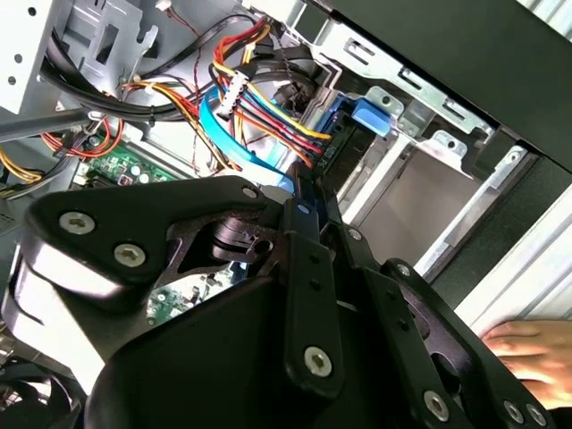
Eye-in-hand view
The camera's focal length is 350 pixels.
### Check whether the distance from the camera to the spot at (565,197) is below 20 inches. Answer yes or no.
yes

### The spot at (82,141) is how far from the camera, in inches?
~11.5 inches

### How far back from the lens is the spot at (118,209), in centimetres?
~7.8 centimetres

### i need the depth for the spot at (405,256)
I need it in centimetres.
~22.6 centimetres

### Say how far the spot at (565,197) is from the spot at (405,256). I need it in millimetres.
~214 millimetres

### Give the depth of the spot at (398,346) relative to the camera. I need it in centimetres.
~7.8 centimetres

